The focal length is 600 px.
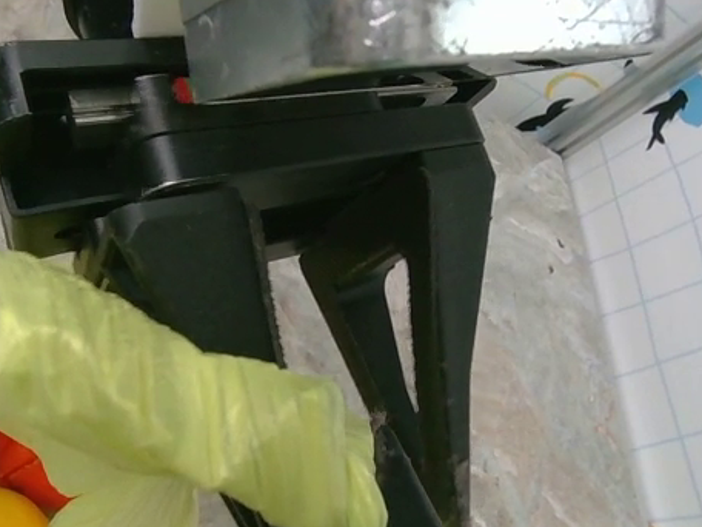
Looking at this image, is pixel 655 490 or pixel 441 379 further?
pixel 655 490

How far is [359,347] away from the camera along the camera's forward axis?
0.501ft

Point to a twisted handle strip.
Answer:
[160,409]

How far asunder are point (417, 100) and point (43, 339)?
92 mm

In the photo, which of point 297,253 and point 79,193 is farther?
point 297,253

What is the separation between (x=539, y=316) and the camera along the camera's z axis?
0.61 metres

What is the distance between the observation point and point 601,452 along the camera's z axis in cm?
57.0

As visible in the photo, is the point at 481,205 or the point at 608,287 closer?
the point at 481,205

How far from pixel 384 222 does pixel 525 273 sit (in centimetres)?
52.5

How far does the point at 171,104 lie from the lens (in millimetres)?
97

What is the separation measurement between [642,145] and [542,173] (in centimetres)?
13.0

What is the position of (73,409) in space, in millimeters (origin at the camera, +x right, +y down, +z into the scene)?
(-33, 17, 71)

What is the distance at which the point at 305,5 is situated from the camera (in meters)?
0.06

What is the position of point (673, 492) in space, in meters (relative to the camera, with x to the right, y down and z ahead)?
(0.313, 0.221, 0.588)

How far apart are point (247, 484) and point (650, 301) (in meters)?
0.69

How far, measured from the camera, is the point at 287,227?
5.85 inches

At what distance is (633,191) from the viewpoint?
0.74 metres

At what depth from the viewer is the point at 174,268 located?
9.2 cm
